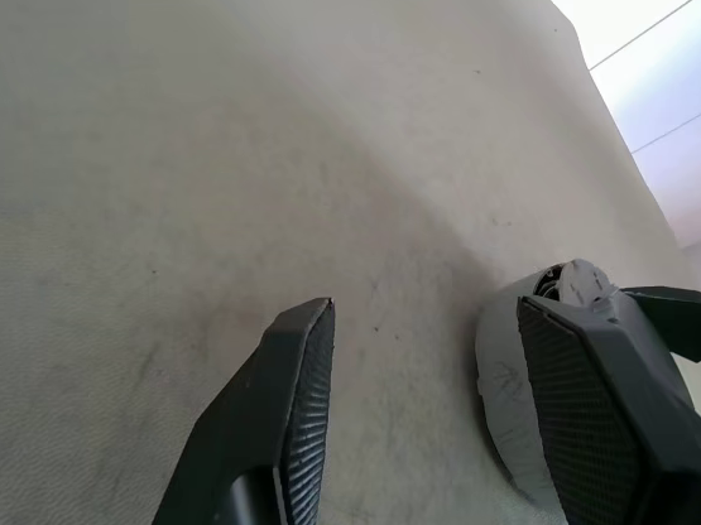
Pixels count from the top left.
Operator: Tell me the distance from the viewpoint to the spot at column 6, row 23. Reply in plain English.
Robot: 11.5 centimeters, roughly.
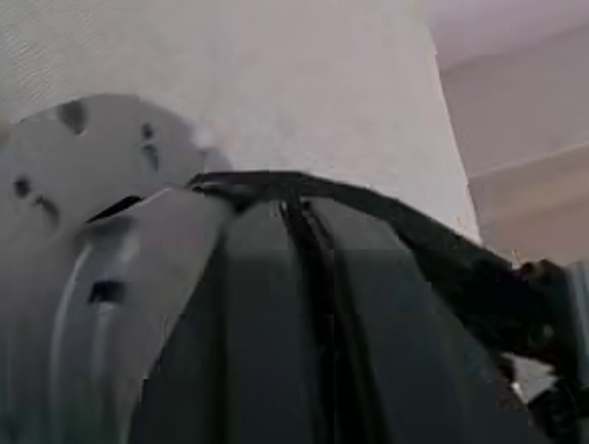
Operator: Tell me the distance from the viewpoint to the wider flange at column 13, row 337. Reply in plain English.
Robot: 9.8 centimeters, roughly.
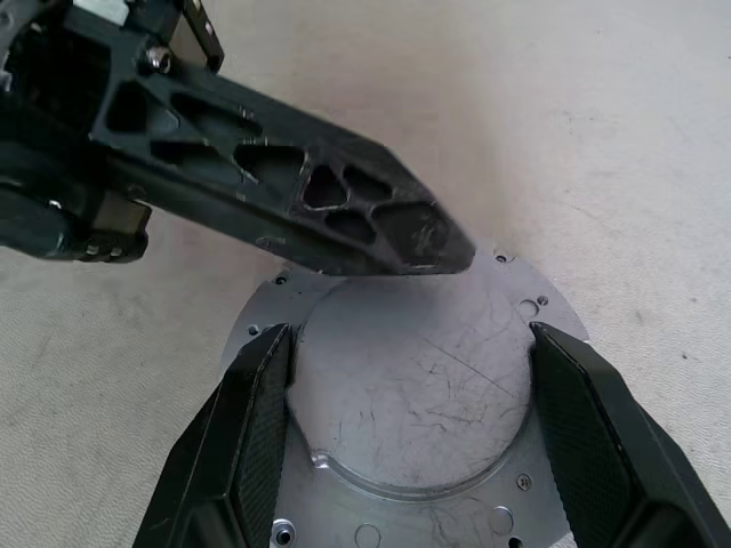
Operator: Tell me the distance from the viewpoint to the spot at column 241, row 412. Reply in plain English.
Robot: 7.3 centimeters, roughly.
